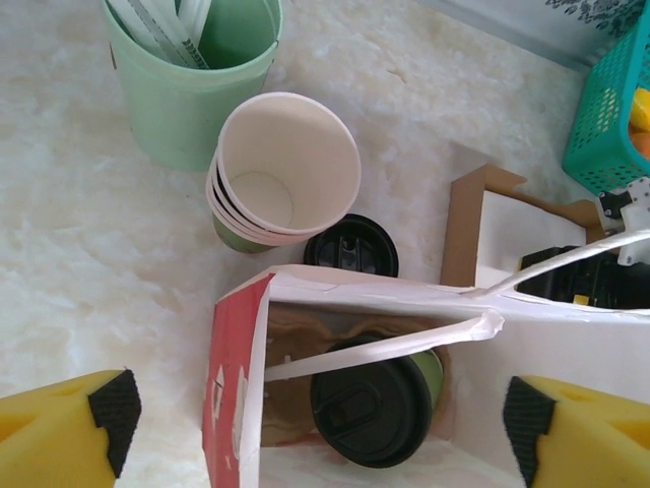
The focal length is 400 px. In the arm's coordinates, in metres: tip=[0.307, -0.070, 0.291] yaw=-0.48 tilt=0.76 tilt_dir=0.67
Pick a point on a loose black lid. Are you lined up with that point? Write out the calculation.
Loose black lid: pixel (351, 245)
Spot straight below the gripper: (205, 352)
Offset right in the image ≈ 0.129 m
Offset up in the image ≈ 0.101 m
Image right, in the arm's axes = (cos(yaw), sin(yaw)) = (cos(-0.48), sin(-0.48)) = (0.887, -0.462)
Image up, in the arm's axes = (-sin(yaw), cos(yaw)) = (0.462, 0.887)
Move = offset right · image right + offset up · image up = 0.129 · (0.887, -0.462) + 0.101 · (0.462, 0.887) = (0.161, 0.030) m
Goal = tip + move = (0.307, -0.070) + (0.161, 0.030) = (0.468, -0.040) m
Distance to move = √(0.161² + 0.030²) = 0.164 m
Lined up (within 0.02 m)? 0.164 ≥ 0.02, so no
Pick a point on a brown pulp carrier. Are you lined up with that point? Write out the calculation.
Brown pulp carrier: pixel (294, 350)
Spot straight below the gripper: (205, 352)
Offset right in the image ≈ 0.074 m
Offset up in the image ≈ 0.003 m
Image right, in the arm's axes = (cos(yaw), sin(yaw)) = (cos(-0.48), sin(-0.48)) = (0.887, -0.462)
Image up, in the arm's axes = (-sin(yaw), cos(yaw)) = (0.462, 0.887)
Move = offset right · image right + offset up · image up = 0.074 · (0.887, -0.462) + 0.003 · (0.462, 0.887) = (0.067, -0.032) m
Goal = tip + move = (0.307, -0.070) + (0.067, -0.032) = (0.374, -0.102) m
Distance to move = √(0.067² + (-0.032)²) = 0.074 m
Lined up (within 0.02 m)? 0.074 ≥ 0.02, so no
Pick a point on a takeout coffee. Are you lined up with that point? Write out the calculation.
Takeout coffee: pixel (378, 408)
Spot straight below the gripper: (205, 352)
Offset right in the image ≈ 0.103 m
Offset up in the image ≈ -0.033 m
Image right, in the arm's axes = (cos(yaw), sin(yaw)) = (cos(-0.48), sin(-0.48)) = (0.887, -0.462)
Image up, in the arm's axes = (-sin(yaw), cos(yaw)) = (0.462, 0.887)
Move = offset right · image right + offset up · image up = 0.103 · (0.887, -0.462) + (-0.033) · (0.462, 0.887) = (0.076, -0.077) m
Goal = tip + move = (0.307, -0.070) + (0.076, -0.077) = (0.383, -0.147) m
Distance to move = √(0.076² + (-0.077)²) = 0.108 m
Lined up (within 0.02 m)? 0.108 ≥ 0.02, so no
